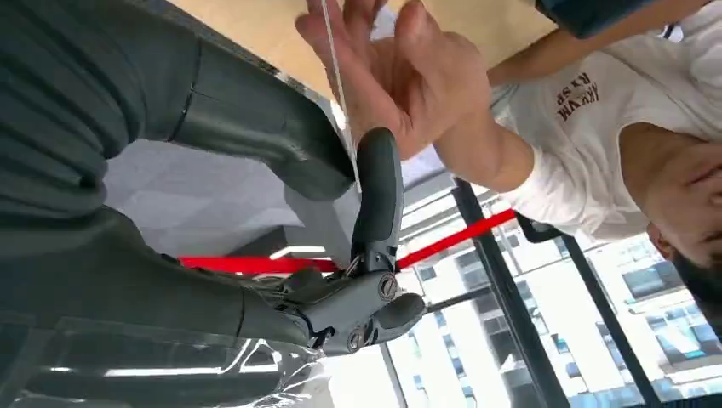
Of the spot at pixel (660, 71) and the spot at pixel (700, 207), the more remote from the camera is the spot at pixel (660, 71).
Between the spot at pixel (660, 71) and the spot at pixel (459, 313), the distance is 3.34 meters.
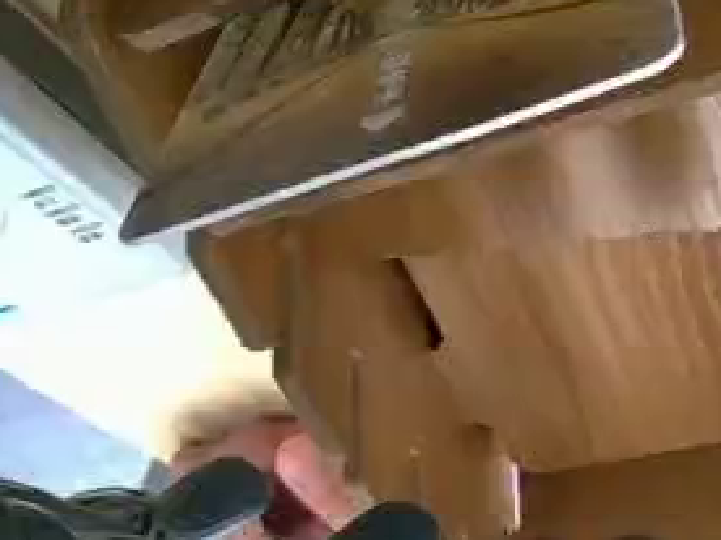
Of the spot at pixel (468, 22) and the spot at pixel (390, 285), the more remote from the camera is the spot at pixel (390, 285).
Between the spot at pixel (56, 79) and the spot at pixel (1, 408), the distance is 2.44 meters.
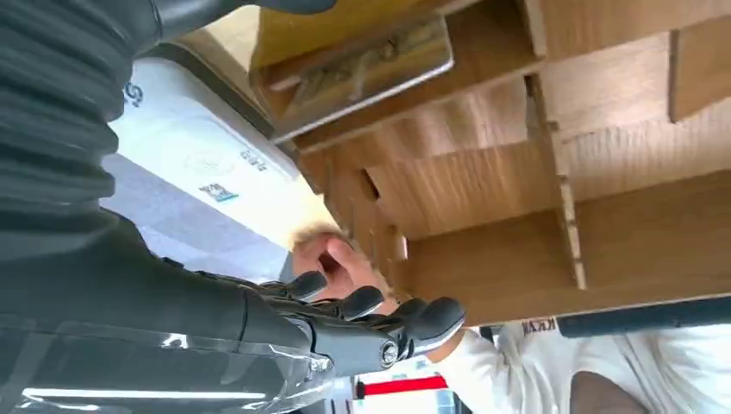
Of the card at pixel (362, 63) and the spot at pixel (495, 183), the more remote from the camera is the spot at pixel (495, 183).
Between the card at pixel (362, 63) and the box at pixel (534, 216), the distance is 0.15 meters.
